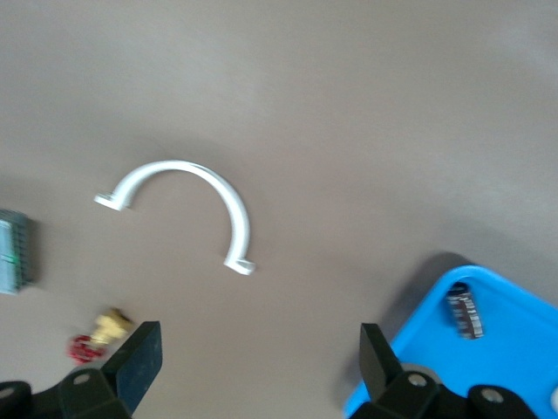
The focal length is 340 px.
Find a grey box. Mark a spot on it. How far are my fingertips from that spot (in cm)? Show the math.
Where the fingertips would meet: pixel (260, 341), depth: about 16.4 cm
Grey box: pixel (17, 254), depth: about 42.2 cm
Forward = object depth - fingertip depth = 42.2 - 16.4 = 25.8 cm
Right of the fingertips: about -32.3 cm
Down from the fingertips: about -1.0 cm
Distance = sqrt(forward^2 + right^2 + down^2) = sqrt(25.8^2 + (-32.3)^2 + (-1.0)^2) = 41.4 cm
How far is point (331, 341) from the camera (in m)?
0.437
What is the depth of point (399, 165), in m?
0.380
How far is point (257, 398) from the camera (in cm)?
46.8
